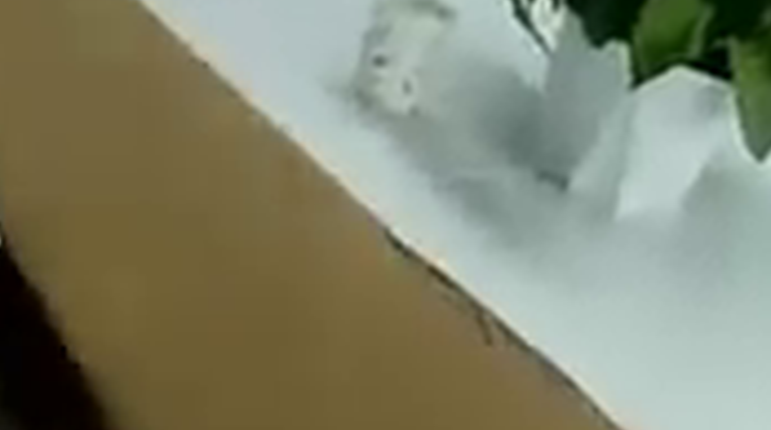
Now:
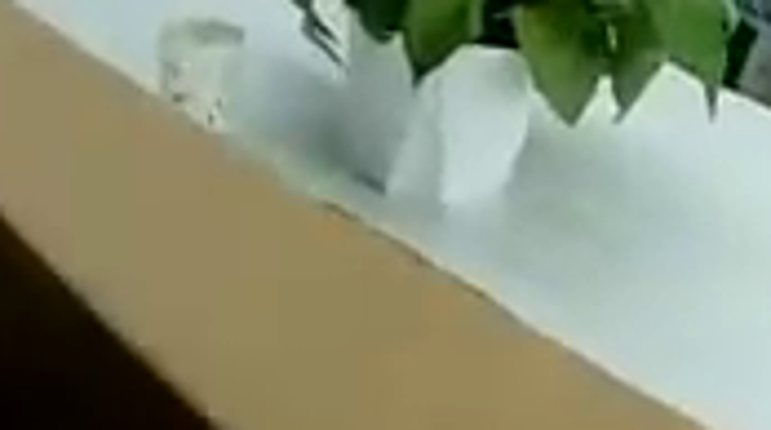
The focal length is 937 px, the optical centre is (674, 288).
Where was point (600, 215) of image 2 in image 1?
[758, 260]
